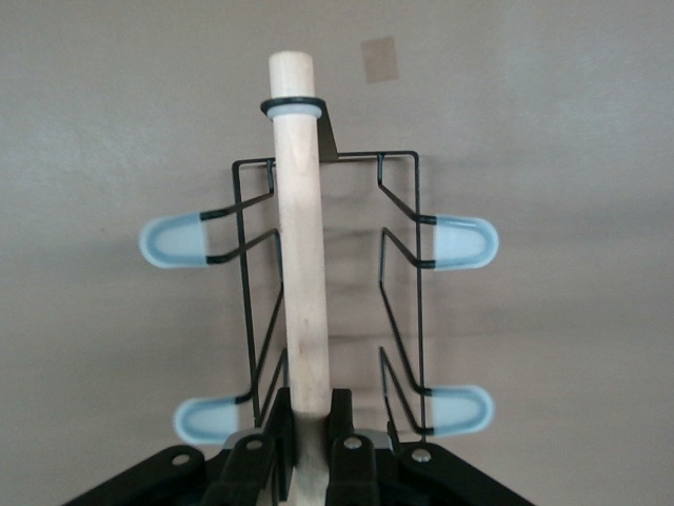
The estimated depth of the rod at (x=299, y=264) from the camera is 136 millimetres.
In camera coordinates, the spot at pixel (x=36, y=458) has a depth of 363 millimetres.
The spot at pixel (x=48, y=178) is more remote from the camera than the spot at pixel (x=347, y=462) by 210 millimetres.
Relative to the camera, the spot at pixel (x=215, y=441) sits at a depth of 159 millimetres.
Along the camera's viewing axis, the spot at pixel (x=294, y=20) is 291 millimetres out.
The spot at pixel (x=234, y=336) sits 335 millimetres from the camera.
